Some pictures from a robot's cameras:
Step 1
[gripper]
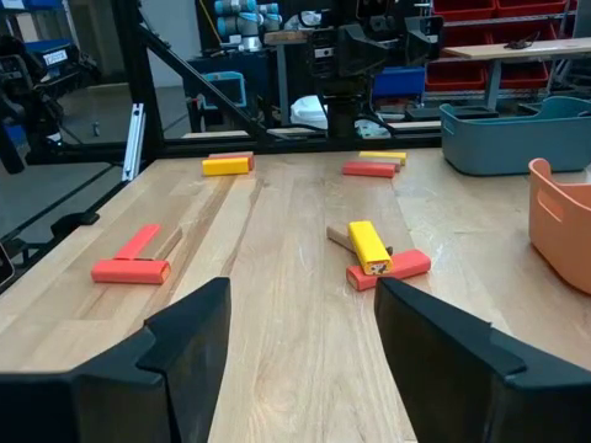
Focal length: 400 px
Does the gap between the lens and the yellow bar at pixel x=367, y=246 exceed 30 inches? no
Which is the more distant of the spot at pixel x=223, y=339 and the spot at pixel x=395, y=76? spot at pixel x=395, y=76
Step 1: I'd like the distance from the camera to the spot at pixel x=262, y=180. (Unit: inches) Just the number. 24.2
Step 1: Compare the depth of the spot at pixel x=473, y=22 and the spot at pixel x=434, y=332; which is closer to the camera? spot at pixel x=434, y=332
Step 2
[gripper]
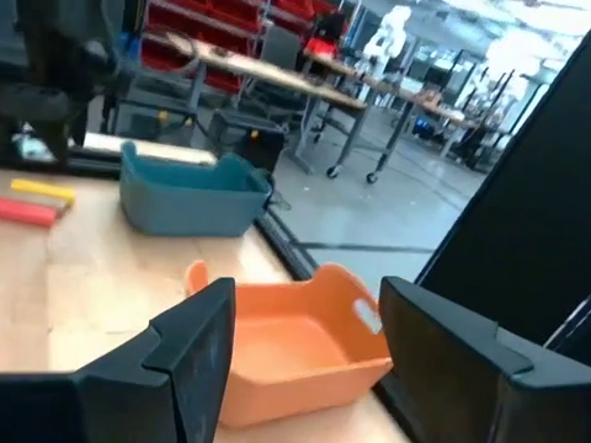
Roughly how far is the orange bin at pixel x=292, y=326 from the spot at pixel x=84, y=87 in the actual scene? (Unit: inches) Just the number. 13.7
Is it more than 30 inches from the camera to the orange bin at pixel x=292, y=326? no
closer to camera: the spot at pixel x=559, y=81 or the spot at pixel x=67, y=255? spot at pixel x=67, y=255
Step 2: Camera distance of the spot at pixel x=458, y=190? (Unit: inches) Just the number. 202.3
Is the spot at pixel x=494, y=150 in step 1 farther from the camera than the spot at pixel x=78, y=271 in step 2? yes
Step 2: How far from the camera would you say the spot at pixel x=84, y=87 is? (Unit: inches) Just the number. 16.1
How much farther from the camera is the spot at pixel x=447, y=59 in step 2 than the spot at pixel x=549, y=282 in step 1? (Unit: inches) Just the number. 192.7
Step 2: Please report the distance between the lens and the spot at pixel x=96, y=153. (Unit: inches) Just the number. 24.2
